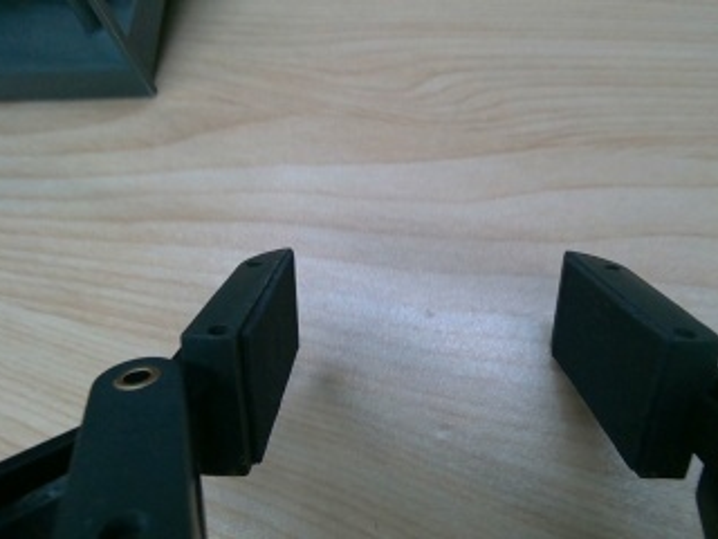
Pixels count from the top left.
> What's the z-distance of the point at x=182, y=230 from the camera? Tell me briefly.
About 14.5 cm.
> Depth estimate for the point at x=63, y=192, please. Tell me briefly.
16.3 cm or so.
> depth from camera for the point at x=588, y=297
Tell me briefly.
About 8.2 cm.
